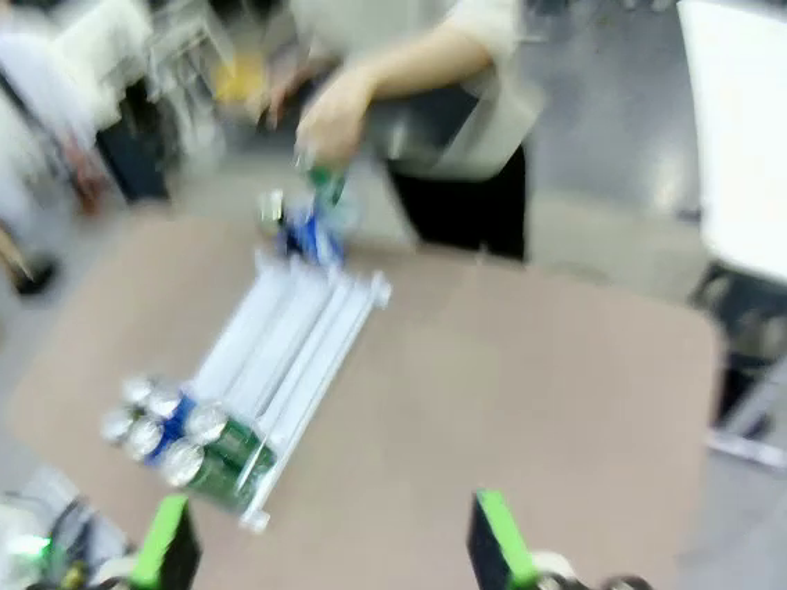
The true width of the can at 227,436 is two inches.
